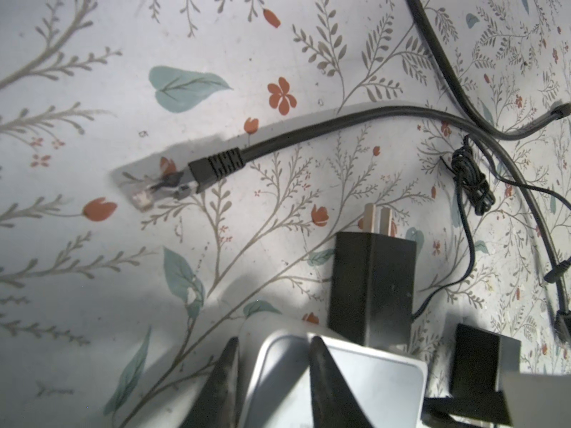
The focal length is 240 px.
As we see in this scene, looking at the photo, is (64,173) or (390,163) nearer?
(64,173)

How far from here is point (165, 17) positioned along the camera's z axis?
0.096 metres

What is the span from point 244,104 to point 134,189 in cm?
6.0

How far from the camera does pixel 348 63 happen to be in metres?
0.145

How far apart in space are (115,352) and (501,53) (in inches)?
14.37

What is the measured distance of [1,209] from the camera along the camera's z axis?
0.233 feet

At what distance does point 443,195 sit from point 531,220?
15.3 centimetres

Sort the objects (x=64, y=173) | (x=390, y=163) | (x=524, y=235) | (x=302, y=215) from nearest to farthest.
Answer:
(x=64, y=173), (x=302, y=215), (x=390, y=163), (x=524, y=235)

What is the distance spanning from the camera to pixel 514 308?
233 millimetres

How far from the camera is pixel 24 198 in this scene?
74mm

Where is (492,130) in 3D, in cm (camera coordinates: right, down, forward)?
(17.6, -6.7, 21.4)

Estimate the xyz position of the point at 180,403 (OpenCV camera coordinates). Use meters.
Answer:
(-0.042, 0.071, 0.094)

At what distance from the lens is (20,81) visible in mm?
74

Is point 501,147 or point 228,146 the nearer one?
point 228,146

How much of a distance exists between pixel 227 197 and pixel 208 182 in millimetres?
16

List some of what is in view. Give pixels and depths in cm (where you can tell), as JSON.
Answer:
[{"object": "black network cable", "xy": [303, 132]}, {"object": "switch", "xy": [376, 385], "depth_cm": 11.4}]

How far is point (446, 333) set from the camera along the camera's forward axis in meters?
0.182

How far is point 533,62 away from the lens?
0.276m
